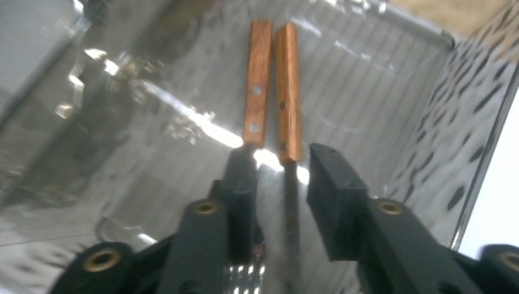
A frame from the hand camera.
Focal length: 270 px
Q: Can I get the width of the wooden handle located at column 260, row 50?
A: 1.4 cm
Q: Estimate the distance from the camera to the wooden handle located at column 260, row 50.
A: 18.5 cm
